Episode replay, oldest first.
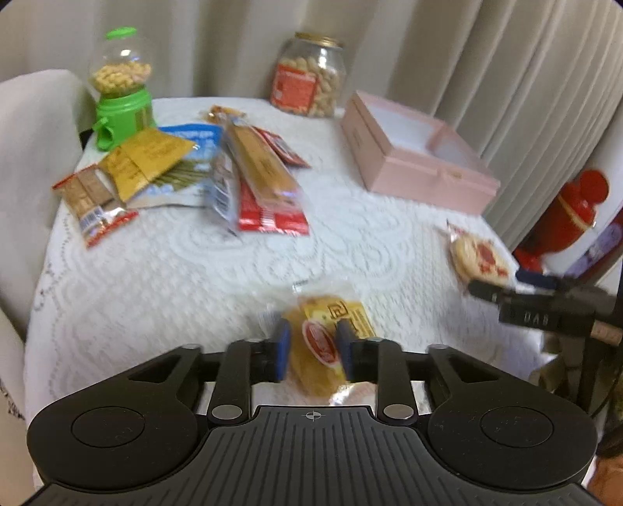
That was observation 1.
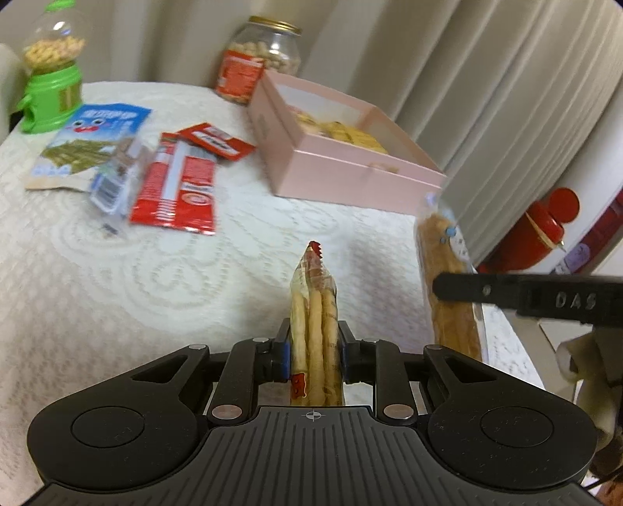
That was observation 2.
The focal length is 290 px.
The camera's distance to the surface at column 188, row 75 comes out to 37 cm.
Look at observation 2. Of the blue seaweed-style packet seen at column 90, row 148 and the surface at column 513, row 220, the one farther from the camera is the surface at column 513, row 220.
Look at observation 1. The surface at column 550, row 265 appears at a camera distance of 120 cm.
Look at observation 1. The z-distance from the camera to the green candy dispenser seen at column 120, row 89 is 23 cm.
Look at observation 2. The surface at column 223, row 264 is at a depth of 19 cm.
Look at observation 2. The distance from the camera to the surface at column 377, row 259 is 26 cm.
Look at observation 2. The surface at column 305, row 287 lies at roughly 13 cm from the camera.
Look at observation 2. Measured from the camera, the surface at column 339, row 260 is 24 cm away.
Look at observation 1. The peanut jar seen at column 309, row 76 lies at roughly 40 cm from the camera.
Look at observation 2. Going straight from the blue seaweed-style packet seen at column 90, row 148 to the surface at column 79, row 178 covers 4 cm.
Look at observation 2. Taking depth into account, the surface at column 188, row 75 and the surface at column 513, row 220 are 134 cm apart.
